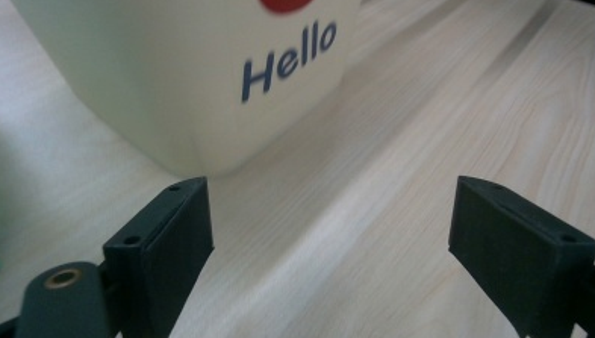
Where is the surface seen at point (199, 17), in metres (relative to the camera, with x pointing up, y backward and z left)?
(0.049, -0.108, 0.032)

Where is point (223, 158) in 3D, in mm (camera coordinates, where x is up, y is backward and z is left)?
(5, -164, 37)

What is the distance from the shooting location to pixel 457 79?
0.24 meters

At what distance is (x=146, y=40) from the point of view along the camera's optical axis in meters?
0.11

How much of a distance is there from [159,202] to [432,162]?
0.501ft

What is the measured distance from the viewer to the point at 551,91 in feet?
0.76

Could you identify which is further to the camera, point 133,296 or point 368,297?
point 368,297

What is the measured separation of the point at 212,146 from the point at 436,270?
117 millimetres

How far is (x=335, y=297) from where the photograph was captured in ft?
0.45

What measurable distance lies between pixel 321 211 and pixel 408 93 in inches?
4.53

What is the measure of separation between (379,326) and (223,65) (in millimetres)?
120

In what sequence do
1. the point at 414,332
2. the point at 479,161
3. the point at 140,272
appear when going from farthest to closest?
1. the point at 479,161
2. the point at 414,332
3. the point at 140,272

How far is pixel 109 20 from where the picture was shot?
0.11 metres

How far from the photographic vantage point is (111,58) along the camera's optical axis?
129 millimetres

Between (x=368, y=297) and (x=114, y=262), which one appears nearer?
(x=114, y=262)

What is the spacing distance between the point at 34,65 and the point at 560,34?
421mm

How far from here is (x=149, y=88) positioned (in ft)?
0.42

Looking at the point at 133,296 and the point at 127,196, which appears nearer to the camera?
the point at 133,296

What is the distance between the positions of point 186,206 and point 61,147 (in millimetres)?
143

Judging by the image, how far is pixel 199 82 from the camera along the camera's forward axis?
0.414 ft

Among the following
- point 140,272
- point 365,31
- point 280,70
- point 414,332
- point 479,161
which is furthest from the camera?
point 365,31

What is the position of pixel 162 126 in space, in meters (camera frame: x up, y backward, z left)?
(0.018, -0.145, 0.059)

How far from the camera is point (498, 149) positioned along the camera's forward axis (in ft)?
0.64
